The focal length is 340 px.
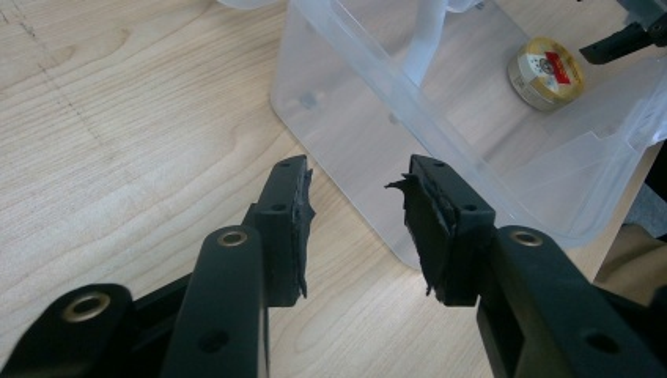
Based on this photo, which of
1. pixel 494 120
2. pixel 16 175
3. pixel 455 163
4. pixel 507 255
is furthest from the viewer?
pixel 494 120

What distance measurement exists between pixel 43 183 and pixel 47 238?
3.0 cm

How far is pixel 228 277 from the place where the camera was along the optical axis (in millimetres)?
62

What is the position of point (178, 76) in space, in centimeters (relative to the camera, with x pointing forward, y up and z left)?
(22.3, 7.4, 10.2)

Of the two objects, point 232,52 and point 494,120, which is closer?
point 232,52

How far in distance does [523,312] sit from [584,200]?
14.2 cm

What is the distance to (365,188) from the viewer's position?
0.712 ft

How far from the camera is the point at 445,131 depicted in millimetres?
138

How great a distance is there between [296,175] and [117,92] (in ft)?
0.564

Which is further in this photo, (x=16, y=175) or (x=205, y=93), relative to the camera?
(x=205, y=93)

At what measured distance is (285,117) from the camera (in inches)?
8.96

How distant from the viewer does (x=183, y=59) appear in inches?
9.03

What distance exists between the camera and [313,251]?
0.684ft

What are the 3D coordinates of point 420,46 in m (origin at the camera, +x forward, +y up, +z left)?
(0.137, 0.057, -0.035)

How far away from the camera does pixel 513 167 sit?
0.291m

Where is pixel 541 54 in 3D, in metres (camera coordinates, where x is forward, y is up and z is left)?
(0.320, 0.127, -0.197)

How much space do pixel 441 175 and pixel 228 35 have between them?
0.215 meters

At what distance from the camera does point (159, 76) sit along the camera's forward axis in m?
0.219

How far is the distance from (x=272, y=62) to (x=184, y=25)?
0.065 metres

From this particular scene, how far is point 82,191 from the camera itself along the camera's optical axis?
0.181 metres

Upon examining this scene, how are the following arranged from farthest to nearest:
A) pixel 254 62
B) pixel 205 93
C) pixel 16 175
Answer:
pixel 254 62 → pixel 205 93 → pixel 16 175

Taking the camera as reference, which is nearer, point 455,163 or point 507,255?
point 507,255

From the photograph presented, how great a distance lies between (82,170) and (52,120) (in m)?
0.035
